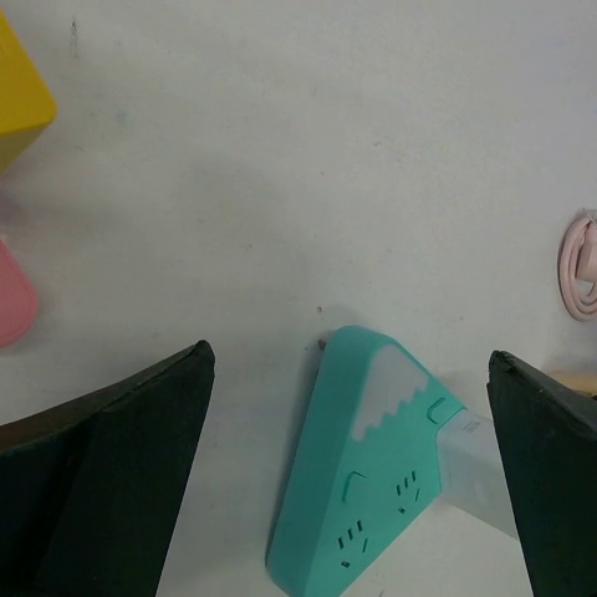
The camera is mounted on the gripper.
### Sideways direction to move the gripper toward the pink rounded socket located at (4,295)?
Left.

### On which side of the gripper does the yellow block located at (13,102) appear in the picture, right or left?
Left.

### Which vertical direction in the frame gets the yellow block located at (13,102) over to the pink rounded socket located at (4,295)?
Down.

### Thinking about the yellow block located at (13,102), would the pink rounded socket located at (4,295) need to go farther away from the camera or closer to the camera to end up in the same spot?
Closer.

